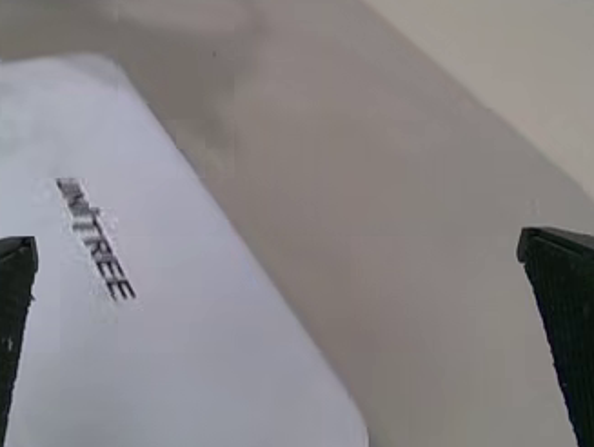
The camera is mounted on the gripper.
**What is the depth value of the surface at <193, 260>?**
Around 8.6 inches.

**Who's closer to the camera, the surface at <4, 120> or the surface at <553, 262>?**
The surface at <553, 262>.

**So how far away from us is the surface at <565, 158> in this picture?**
Around 13.3 inches.

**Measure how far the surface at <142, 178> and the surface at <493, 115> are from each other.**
Around 7.4 inches.

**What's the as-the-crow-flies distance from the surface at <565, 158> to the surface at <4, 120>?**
Around 9.6 inches.

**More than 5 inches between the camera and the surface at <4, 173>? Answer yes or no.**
Yes.

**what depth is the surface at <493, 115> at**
Around 13.9 inches.

